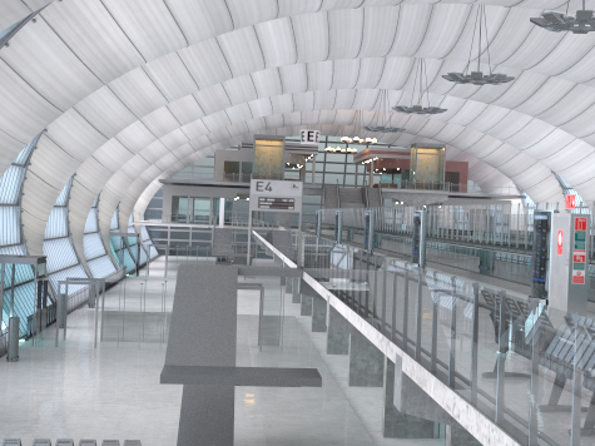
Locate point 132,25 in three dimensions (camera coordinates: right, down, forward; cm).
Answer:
(-666, -800, 4567)

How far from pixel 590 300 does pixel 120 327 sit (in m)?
34.8

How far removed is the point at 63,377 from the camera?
43.2 meters

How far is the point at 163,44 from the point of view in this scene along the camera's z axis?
1900 inches

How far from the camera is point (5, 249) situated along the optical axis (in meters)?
61.4

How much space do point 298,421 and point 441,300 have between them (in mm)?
25000

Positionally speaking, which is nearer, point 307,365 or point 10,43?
point 10,43

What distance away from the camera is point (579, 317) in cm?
674

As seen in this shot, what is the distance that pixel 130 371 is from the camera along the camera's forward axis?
45.4m

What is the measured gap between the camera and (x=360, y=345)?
4379cm

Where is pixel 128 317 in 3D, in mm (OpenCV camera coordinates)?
(-7821, 4401, 52679)

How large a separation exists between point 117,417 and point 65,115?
31.2 metres

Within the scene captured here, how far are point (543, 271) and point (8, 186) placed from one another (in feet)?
151

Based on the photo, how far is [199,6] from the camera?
4614 cm

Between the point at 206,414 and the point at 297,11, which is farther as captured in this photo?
the point at 297,11

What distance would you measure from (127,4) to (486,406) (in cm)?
3772

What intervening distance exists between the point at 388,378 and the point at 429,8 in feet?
110

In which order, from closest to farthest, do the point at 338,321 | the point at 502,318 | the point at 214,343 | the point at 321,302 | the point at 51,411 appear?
1. the point at 502,318
2. the point at 338,321
3. the point at 214,343
4. the point at 51,411
5. the point at 321,302

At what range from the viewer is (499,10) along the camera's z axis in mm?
62436

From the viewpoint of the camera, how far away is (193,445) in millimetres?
28628

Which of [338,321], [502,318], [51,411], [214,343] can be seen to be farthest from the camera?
[51,411]

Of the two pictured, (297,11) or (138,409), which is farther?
(297,11)

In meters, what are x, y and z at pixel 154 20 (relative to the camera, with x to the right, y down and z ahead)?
(-5.79, -8.26, 45.94)
